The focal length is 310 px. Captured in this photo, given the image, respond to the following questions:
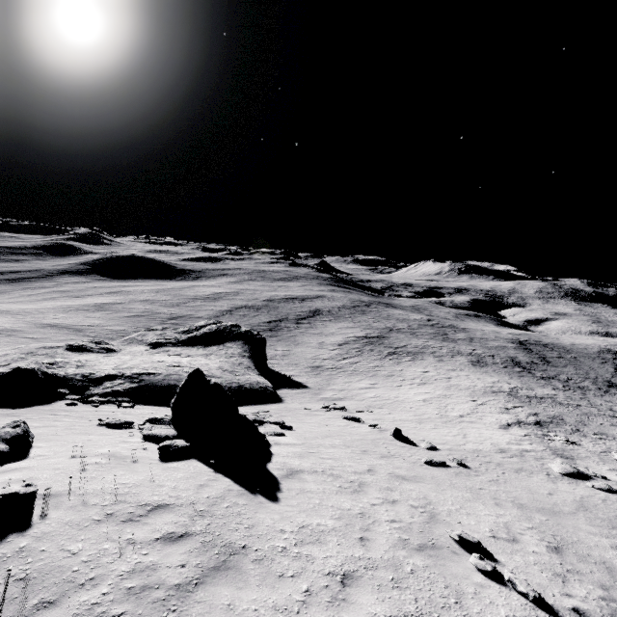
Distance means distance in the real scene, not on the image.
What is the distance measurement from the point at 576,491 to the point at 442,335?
52898 mm

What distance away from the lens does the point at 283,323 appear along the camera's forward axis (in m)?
65.3

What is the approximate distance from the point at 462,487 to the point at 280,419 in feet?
31.8

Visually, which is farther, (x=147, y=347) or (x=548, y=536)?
(x=147, y=347)

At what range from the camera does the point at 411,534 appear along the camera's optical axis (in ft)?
24.6

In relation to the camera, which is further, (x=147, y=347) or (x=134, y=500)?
(x=147, y=347)

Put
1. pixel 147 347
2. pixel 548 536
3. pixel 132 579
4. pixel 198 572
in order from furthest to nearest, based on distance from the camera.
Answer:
pixel 147 347
pixel 548 536
pixel 198 572
pixel 132 579

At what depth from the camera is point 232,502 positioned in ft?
24.2

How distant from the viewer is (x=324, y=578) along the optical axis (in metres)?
5.51

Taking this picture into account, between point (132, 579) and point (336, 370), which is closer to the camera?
point (132, 579)

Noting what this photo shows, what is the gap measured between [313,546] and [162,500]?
11.5 feet

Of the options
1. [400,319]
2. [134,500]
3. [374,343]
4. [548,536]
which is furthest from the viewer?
[400,319]

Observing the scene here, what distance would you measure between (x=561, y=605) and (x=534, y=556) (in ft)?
5.40

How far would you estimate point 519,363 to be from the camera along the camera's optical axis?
158 feet

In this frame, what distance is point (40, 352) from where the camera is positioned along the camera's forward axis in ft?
95.7

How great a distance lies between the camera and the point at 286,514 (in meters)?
7.33

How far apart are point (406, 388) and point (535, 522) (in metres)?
22.9

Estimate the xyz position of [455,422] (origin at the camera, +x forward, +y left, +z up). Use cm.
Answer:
(2195, -1046, -813)

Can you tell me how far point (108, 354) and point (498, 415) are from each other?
124 feet

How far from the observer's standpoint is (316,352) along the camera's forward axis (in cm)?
4891

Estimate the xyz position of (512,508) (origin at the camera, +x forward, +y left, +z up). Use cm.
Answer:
(988, -653, -641)

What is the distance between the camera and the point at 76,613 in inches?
160

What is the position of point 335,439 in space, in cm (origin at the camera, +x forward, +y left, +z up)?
(1509, -130, -639)
